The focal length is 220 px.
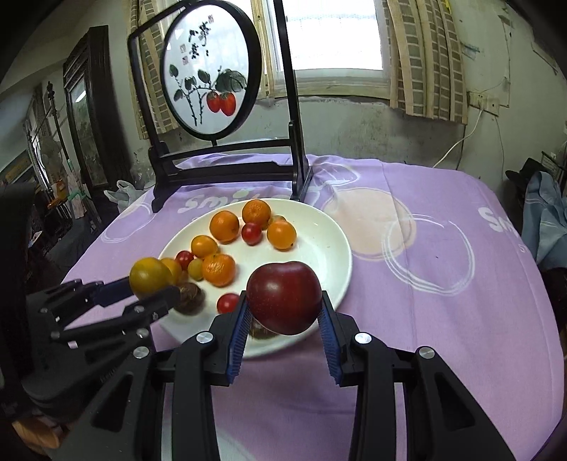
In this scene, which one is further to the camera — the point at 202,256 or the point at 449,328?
the point at 202,256

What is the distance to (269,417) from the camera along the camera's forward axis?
0.482ft

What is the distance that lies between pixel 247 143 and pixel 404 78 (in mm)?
594

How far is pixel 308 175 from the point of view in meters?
0.418

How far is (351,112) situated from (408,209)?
0.706 m

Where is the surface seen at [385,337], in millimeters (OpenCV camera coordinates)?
(102, 97, 189)

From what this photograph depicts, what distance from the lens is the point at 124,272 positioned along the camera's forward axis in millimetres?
300

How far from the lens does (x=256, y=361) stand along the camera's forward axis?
7.50 inches

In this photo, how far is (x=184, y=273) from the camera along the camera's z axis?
0.882ft

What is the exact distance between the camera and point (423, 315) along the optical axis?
0.193 m

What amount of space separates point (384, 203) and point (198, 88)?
396 mm

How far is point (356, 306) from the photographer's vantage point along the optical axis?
22.3 cm

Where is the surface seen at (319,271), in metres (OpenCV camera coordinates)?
(0.042, 0.036, 0.260)

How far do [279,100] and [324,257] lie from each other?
0.866 metres

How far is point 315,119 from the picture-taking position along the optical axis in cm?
86.3

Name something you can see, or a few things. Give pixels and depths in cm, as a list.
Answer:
- orange [151, 277]: 14.2 cm
- dark red plum [284, 297]: 9.7 cm

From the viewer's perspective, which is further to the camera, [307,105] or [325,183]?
[307,105]

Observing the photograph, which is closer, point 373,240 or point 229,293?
point 229,293
